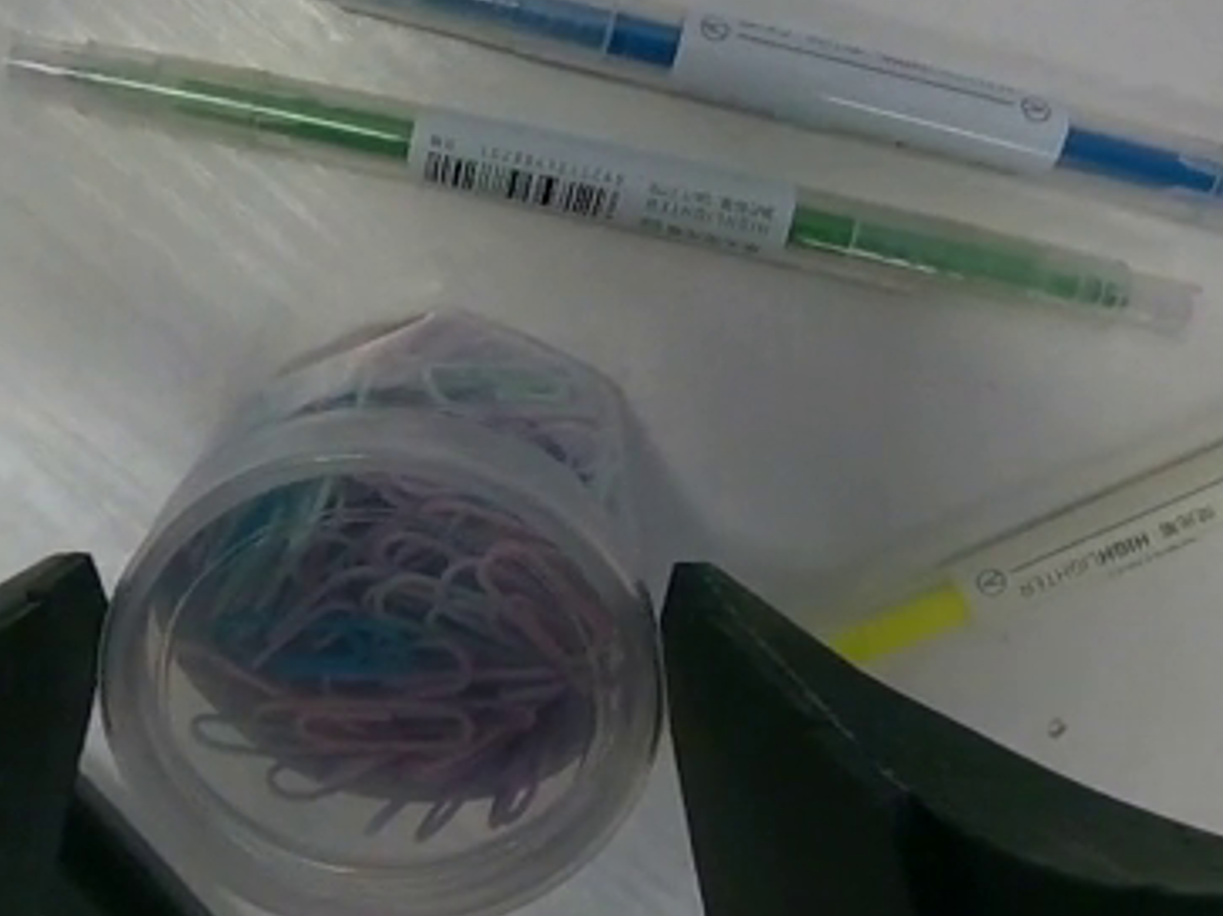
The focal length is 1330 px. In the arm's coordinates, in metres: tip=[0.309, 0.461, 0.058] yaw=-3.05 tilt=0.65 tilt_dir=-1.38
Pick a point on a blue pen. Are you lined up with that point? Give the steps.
Blue pen: pixel (729, 58)
Going straight down, the gripper lands at: (375, 591)
Error right in the image ≈ 0.041 m
Error up in the image ≈ 0.060 m
Image right, in the arm's axes = (cos(yaw), sin(yaw)) = (cos(-3.05), sin(-3.05)) = (-0.996, -0.091)
Image up, in the arm's axes = (-sin(yaw), cos(yaw)) = (0.091, -0.996)
Move = error right × image right + error up × image up = 0.041 × (-0.996, -0.091) + 0.060 × (0.091, -0.996) = (-0.035, -0.063) m
Target = tip + move = (0.309, 0.461) + (-0.035, -0.063) = (0.274, 0.398) m
Distance to move = √((-0.035)² + (-0.063)²) = 0.072 m
Lined up (within 0.02 m)? 0.072 ≥ 0.02, so no
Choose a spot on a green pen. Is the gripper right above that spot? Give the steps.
Green pen: pixel (672, 197)
Going straight down, the gripper lands at: (375, 591)
Error right in the image ≈ 0.034 m
Error up in the image ≈ 0.042 m
Image right, in the arm's axes = (cos(yaw), sin(yaw)) = (cos(-3.05), sin(-3.05)) = (-0.996, -0.091)
Image up, in the arm's axes = (-sin(yaw), cos(yaw)) = (0.091, -0.996)
Move = error right × image right + error up × image up = 0.034 × (-0.996, -0.091) + 0.042 × (0.091, -0.996) = (-0.030, -0.045) m
Target = tip + move = (0.309, 0.461) + (-0.030, -0.045) = (0.279, 0.416) m
Distance to move = √((-0.030)² + (-0.045)²) = 0.054 m
Lined up (within 0.02 m)? 0.054 ≥ 0.02, so no
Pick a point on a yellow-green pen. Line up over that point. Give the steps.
Yellow-green pen: pixel (1150, 516)
Going straight down, the gripper lands at: (375, 591)
Error right in the image ≈ 0.101 m
Error up in the image ≈ 0.000 m
Image right, in the arm's axes = (cos(yaw), sin(yaw)) = (cos(-3.05), sin(-3.05)) = (-0.996, -0.091)
Image up, in the arm's axes = (-sin(yaw), cos(yaw)) = (0.091, -0.996)
Move = error right × image right + error up × image up = 0.101 × (-0.996, -0.091) + 0.000 × (0.091, -0.996) = (-0.101, -0.009) m
Target = tip + move = (0.309, 0.461) + (-0.101, -0.009) = (0.208, 0.452) m
Distance to move = √((-0.101)² + (-0.009)²) = 0.101 m
Lined up to begin with (within 0.02 m)? 0.101 ≥ 0.02, so no
